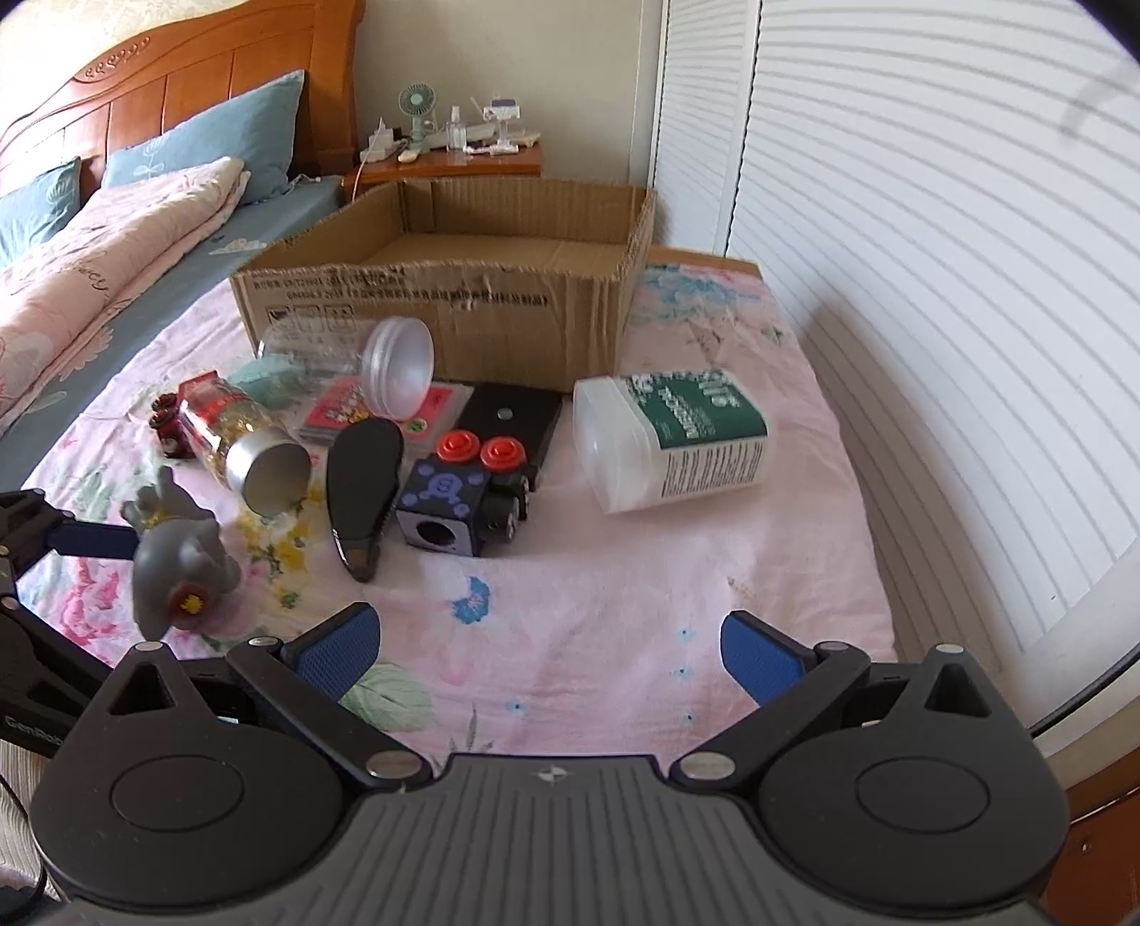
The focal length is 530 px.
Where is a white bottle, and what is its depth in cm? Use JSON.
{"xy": [655, 439], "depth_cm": 21.6}
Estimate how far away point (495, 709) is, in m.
0.177
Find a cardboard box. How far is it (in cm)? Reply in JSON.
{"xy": [520, 274], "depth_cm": 25.2}
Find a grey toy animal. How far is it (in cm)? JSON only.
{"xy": [184, 567], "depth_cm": 16.9}
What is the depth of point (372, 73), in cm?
110.1
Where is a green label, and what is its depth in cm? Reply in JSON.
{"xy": [690, 407], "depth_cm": 23.2}
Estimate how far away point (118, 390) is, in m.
0.329
